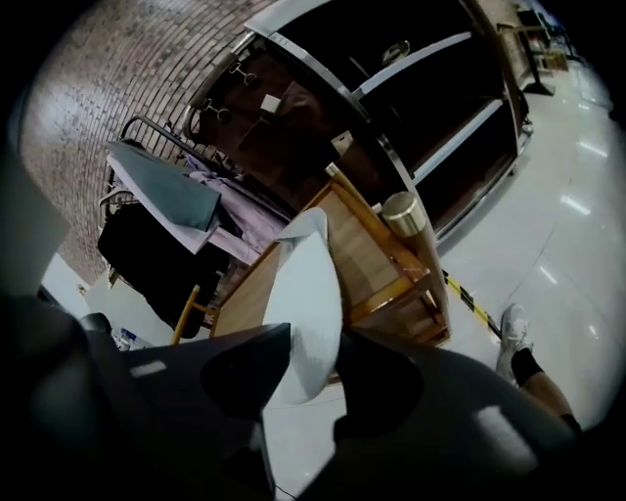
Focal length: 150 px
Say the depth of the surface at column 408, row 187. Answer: Its depth is about 36.3 centimetres.
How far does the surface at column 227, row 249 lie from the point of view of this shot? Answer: It's 53.6 centimetres away.
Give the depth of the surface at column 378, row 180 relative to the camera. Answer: 38.0 centimetres.
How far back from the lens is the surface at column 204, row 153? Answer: Its depth is about 41.8 centimetres.
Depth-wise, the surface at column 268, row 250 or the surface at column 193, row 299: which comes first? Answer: The nearer one is the surface at column 268, row 250.
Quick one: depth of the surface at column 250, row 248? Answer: The surface at column 250, row 248 sits about 55.5 centimetres away.
